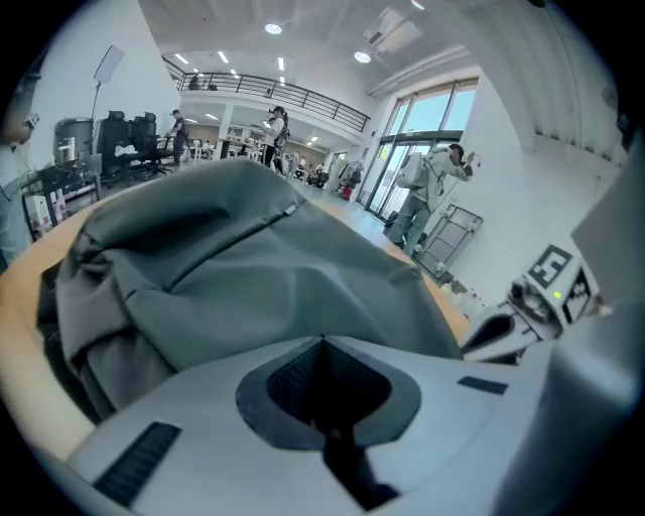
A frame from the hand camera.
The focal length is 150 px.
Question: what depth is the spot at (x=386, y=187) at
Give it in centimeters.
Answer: 409.9 cm

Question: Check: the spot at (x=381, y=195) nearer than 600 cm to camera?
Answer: yep

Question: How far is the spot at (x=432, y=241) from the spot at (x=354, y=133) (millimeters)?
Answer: 5003 mm

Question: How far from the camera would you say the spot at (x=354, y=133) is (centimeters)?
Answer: 460.0 cm

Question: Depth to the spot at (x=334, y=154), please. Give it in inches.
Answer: 206.1 in

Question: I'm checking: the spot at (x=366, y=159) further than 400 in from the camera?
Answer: nope

